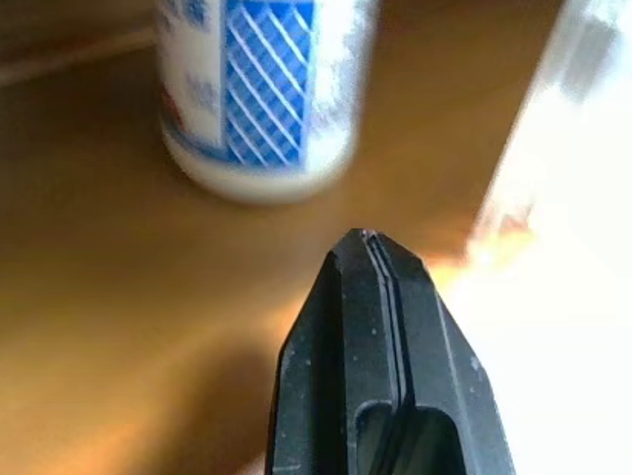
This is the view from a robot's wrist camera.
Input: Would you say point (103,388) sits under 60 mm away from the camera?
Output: No
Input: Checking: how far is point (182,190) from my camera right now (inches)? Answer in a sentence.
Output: From the lens, point (182,190) is about 6.9 in away.
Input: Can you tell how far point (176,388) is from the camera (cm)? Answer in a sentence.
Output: The camera sees point (176,388) at a depth of 12.9 cm.
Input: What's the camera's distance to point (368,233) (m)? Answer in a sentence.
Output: The camera is separated from point (368,233) by 0.104 m.
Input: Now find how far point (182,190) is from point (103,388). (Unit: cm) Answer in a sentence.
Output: Point (103,388) and point (182,190) sit about 6.6 cm from each other.
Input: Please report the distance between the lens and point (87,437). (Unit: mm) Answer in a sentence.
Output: The z-distance from the camera to point (87,437) is 120 mm.
